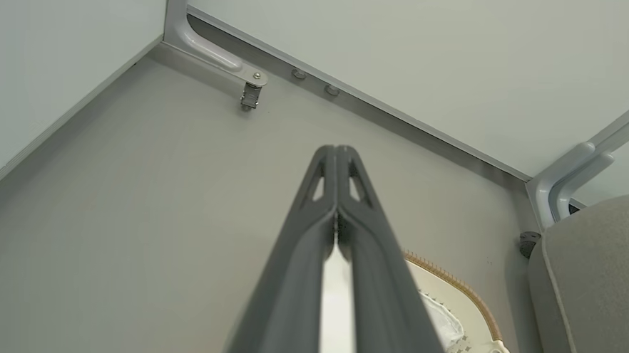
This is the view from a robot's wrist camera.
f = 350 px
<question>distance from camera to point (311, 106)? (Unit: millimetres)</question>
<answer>It's about 868 mm away.</answer>
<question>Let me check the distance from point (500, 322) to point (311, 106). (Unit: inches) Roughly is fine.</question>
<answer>Around 25 in, point to point.</answer>
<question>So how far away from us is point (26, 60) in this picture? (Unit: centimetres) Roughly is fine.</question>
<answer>About 37 cm.</answer>
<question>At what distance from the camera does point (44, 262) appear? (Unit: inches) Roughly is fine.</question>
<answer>Around 18 in.</answer>
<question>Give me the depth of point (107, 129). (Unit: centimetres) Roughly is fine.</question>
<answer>The depth is 61 cm.</answer>
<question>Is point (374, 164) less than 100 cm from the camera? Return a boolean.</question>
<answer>true</answer>
